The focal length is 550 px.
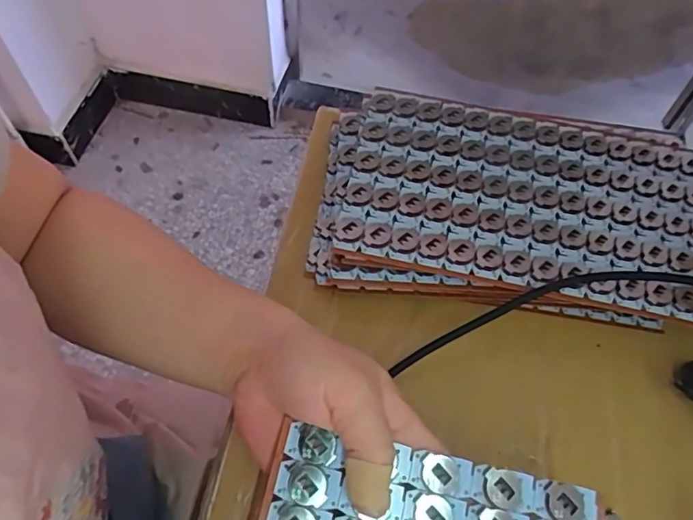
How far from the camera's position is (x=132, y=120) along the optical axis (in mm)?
1503

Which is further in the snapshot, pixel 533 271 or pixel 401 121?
pixel 401 121

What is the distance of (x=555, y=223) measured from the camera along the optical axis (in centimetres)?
36.1

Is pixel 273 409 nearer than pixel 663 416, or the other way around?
pixel 273 409

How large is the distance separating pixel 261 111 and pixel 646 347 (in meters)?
1.282

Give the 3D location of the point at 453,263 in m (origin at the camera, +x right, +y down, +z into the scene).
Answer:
(0.067, 0.002, 0.343)

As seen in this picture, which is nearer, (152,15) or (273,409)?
(273,409)

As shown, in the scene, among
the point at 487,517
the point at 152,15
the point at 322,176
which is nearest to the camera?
the point at 487,517

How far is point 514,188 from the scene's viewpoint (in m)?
0.374

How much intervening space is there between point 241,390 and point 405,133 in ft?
0.706

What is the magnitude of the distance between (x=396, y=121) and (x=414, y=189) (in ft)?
0.208

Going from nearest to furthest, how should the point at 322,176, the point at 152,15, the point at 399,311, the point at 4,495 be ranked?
the point at 4,495
the point at 399,311
the point at 322,176
the point at 152,15

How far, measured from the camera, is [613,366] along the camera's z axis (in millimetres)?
359

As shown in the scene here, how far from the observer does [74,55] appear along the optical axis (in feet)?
4.508

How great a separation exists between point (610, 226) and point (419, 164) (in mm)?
135

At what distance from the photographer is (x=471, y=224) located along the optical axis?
14.03 inches

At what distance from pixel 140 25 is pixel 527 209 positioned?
120.3 centimetres

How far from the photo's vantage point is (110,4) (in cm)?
125.7

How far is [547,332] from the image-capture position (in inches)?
14.49

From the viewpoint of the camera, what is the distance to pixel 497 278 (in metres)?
0.341

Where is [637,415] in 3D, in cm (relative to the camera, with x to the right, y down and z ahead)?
(18.5, 9.9, 34.4)

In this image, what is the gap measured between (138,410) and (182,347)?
22.5 cm

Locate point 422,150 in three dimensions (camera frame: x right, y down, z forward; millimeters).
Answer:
(54, -78, 389)
